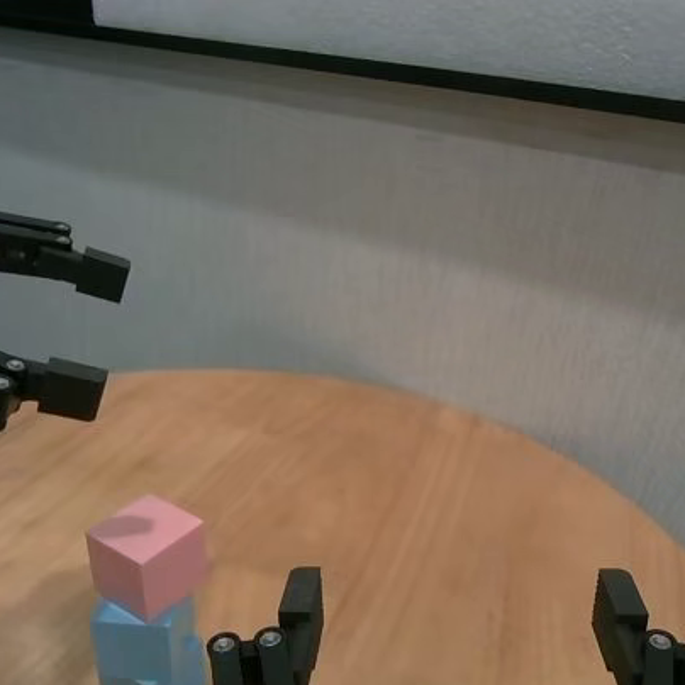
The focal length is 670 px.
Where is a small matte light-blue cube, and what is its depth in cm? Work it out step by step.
Location: (134, 648)
Edge pixels: (94, 643), (185, 639)
Apparent size = √((185 − 94)² + (643 − 639)²) = 91 px
Actual size ≈ 3.4 cm
Distance from the camera = focal length × actual size / apparent size = 670 × 3.4 / 91 = 25.0 cm
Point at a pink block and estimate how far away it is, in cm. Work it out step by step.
Location: (146, 551)
Edge pixels: (99, 589), (200, 521)
Apparent size = √((200 − 99)² + (589 − 521)²) = 122 px
Actual size ≈ 4.5 cm
Distance from the camera = focal length × actual size / apparent size = 670 × 4.5 / 122 = 24.7 cm
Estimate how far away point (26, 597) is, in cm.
32.9
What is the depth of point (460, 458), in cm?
48.7
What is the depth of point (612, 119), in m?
0.42
